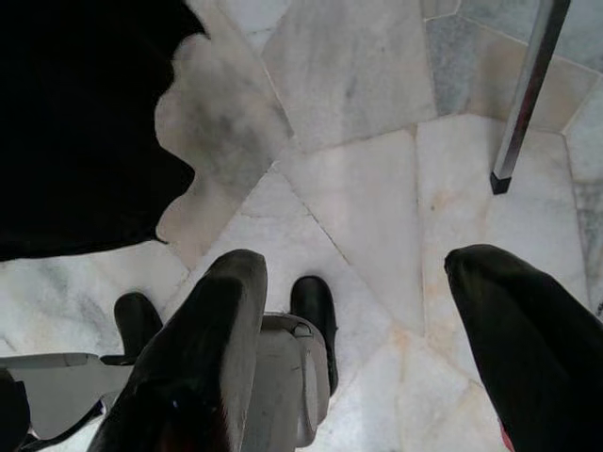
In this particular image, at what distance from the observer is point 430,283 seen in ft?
2.155

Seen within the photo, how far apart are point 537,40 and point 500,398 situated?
502 mm

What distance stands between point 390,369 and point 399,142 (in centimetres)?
40.0

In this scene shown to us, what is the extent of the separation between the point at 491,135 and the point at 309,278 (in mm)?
405

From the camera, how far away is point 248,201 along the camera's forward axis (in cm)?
68.9

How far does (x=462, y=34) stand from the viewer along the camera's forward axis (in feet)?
2.180

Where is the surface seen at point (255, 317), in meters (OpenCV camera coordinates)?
(-0.010, 0.021, 0.083)

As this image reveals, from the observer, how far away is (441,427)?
0.646 metres

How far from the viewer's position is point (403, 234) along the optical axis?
66.3cm

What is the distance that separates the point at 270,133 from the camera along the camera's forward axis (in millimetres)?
690

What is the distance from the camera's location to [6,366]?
36.1 cm

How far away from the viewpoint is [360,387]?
2.163ft

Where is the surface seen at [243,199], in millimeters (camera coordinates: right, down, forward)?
(-104, -40, 690)

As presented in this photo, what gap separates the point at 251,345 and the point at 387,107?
66.0cm

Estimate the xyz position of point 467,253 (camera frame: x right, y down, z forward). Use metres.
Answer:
(0.042, 0.008, 0.095)

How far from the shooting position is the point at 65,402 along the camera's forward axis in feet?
1.331

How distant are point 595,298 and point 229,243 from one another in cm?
64.4

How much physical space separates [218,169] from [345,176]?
23.3 cm
